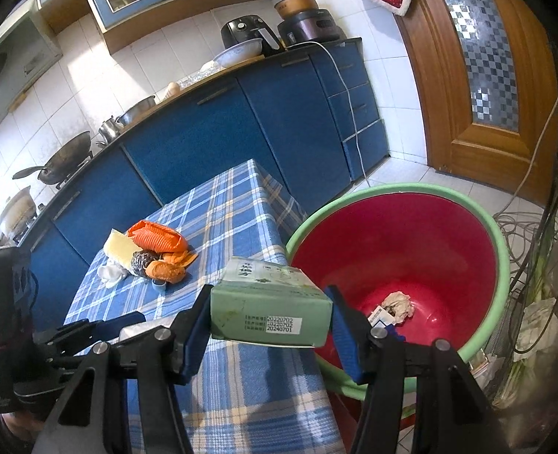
camera-nearest of the spot at (459, 294) and the spot at (126, 333): the spot at (126, 333)
farther object (the spot at (318, 78) | the spot at (171, 118)): the spot at (318, 78)
the spot at (438, 259) vs the spot at (292, 294) farther: the spot at (438, 259)
the spot at (213, 147) depth from viewpoint: 74 centimetres
